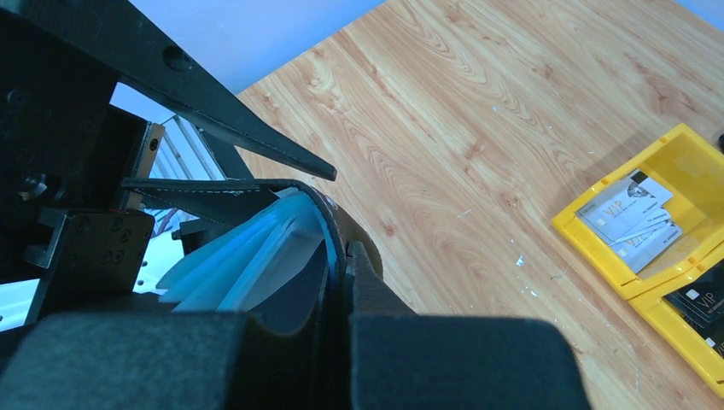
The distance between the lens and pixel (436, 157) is 53 centimetres.
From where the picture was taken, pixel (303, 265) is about 13 centimetres away.
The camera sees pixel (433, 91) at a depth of 57 centimetres.
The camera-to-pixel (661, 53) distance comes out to 55 centimetres.
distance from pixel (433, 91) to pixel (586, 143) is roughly 23 centimetres
